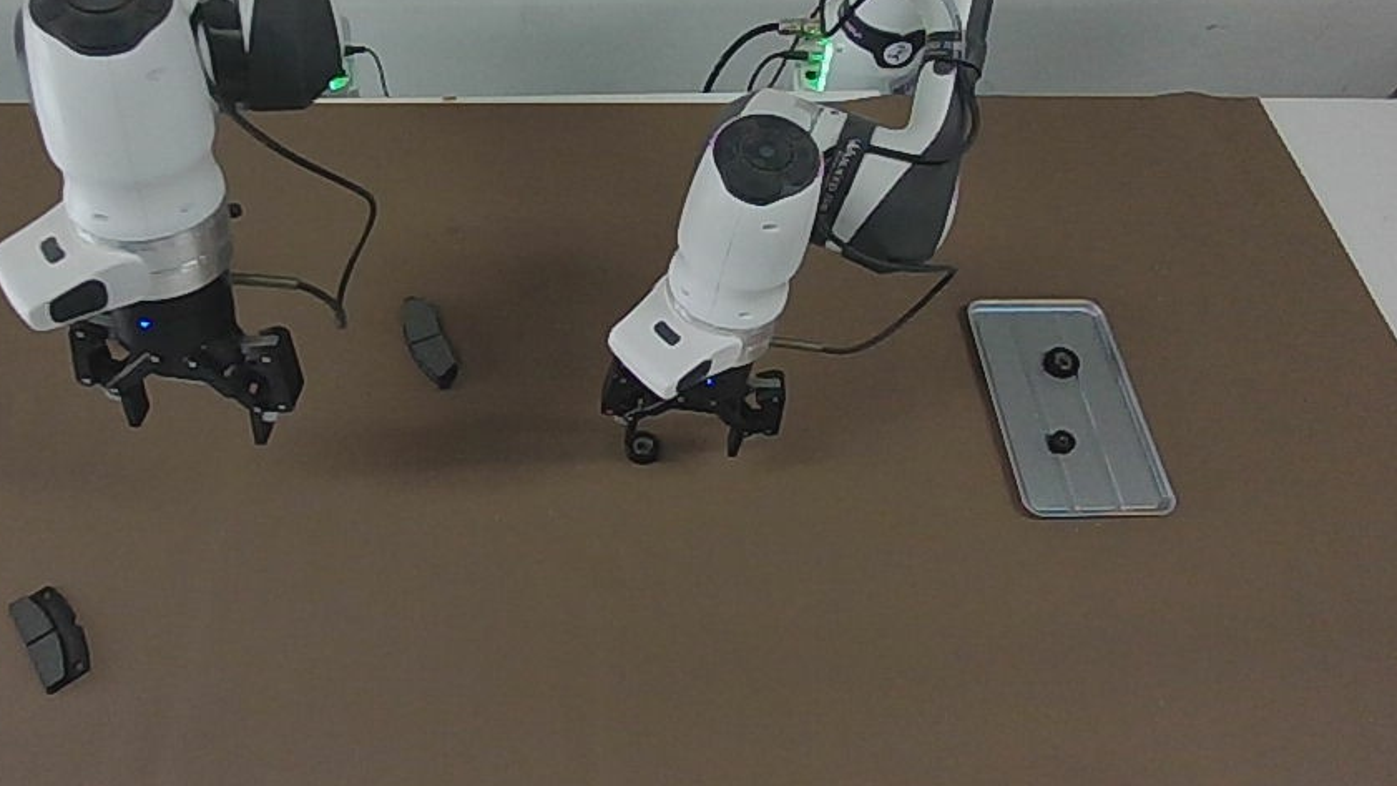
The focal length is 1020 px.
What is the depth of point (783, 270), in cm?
68.2
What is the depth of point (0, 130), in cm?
119.6
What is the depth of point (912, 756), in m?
0.812
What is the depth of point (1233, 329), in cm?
106.3
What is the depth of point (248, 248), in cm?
110.2
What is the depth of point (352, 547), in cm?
90.4
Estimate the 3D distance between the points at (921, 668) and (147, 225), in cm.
69.3
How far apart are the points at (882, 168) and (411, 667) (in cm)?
54.7
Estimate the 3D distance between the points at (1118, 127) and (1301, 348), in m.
0.325
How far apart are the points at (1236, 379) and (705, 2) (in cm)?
118.8
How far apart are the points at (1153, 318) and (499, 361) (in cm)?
68.4
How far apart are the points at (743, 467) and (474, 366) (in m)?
0.282
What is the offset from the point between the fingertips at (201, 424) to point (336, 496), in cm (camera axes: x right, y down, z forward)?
5.2, 9.0, 19.0
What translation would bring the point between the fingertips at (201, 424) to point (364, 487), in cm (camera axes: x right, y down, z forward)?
7.6, 8.3, 19.6
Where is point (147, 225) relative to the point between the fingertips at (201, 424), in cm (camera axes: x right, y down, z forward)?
3.8, -13.3, -18.0
